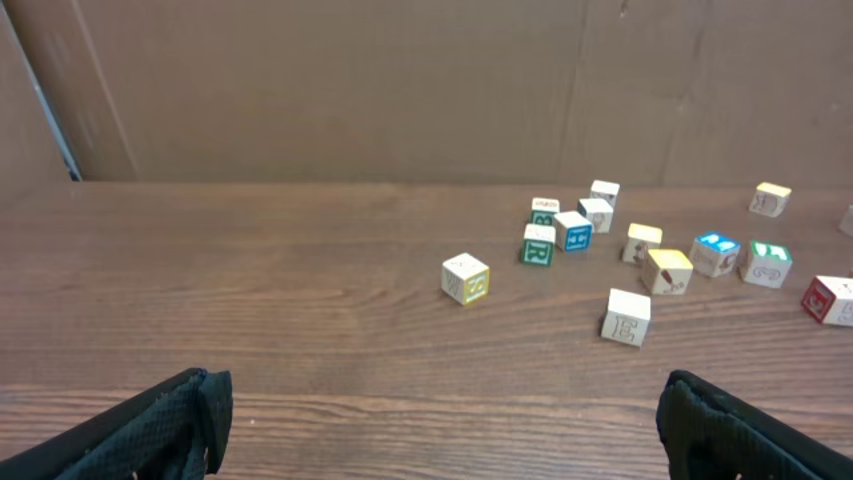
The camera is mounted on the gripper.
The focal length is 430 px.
To move the view from the white printed cube at (463, 268) over to the cream cube at (629, 306), should the camera pan left or right?
=> right
If you average the pixel positions of the white printed cube at (463, 268) and the cream cube at (629, 306), is the result to the right or left of the white printed cube at (463, 268)?
=> right
